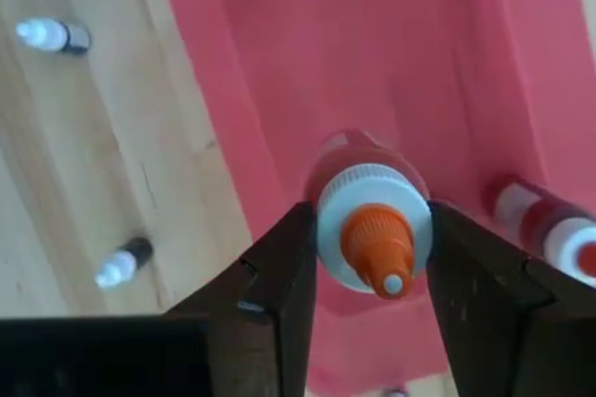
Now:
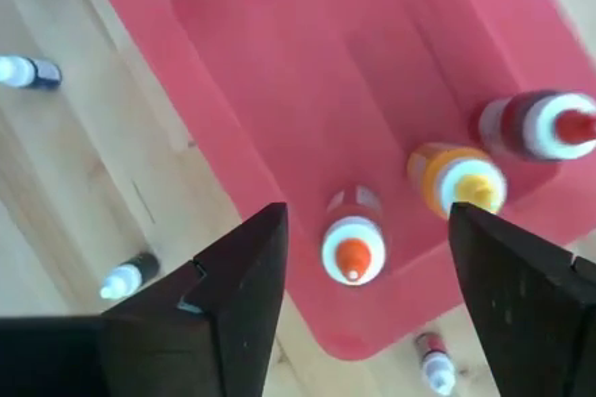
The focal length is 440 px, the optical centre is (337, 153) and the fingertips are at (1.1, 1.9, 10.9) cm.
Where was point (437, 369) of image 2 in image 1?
out of view
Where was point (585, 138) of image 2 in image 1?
out of view
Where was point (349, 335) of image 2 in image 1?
[330, 372]
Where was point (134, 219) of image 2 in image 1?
[136, 202]
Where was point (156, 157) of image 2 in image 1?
[172, 149]
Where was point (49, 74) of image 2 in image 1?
[79, 42]
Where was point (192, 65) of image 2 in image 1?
[230, 67]
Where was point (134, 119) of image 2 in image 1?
[158, 106]
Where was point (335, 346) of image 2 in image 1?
[316, 381]
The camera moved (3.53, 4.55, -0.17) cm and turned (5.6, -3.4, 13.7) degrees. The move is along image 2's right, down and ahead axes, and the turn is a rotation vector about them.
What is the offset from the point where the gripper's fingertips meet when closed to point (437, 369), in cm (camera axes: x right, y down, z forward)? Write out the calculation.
Same point in image 1: out of view, so can't triangulate
Estimated depth ≈ 25.2 cm
Right of the camera = (x - centre x) · depth / focal length = (437 - 337) · 25.2 / 440 = 5.7 cm
Down from the camera = (y - centre y) · depth / focal length = (369 - 153) · 25.2 / 440 = 12.4 cm
From the fingertips = (right, down, depth) - fingertips = (5.7, 12.4, 25.2) - (1.1, 1.9, 10.9) = (4.6, 10.5, 14.3) cm
Between the fingers? no
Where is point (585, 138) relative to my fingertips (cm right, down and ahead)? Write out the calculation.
Same point in image 1: out of view, so can't triangulate
Estimated depth ≈ 17.0 cm
Right of the camera = (x - centre x) · depth / focal length = (585 - 337) · 17.0 / 440 = 9.6 cm
Down from the camera = (y - centre y) · depth / focal length = (138 - 153) · 17.0 / 440 = -0.6 cm
From the fingertips = (right, down, depth) - fingertips = (9.6, -0.6, 17.0) - (1.1, 1.9, 10.9) = (8.5, -2.5, 6.1) cm
Between the fingers? no
